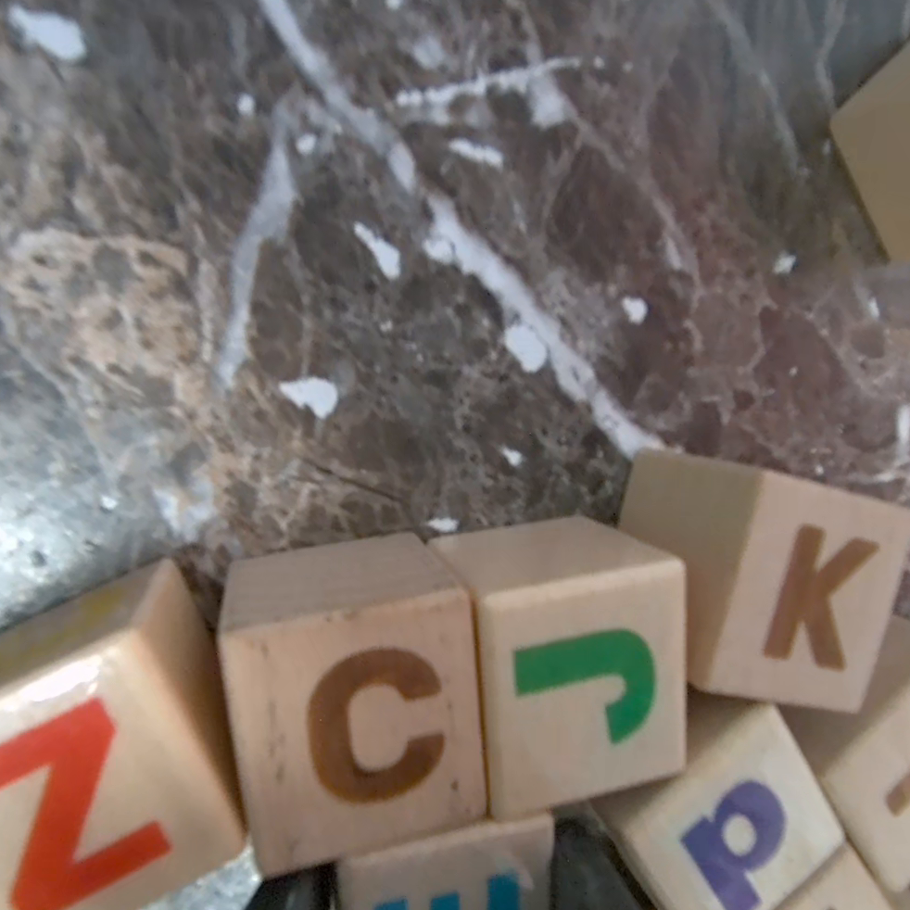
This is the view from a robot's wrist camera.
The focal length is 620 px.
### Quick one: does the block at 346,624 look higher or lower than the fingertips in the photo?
Higher

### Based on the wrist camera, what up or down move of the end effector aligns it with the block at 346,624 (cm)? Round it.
Up: 4 cm

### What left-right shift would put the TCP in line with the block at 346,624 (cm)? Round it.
Left: 1 cm

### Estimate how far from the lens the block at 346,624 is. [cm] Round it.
7 cm

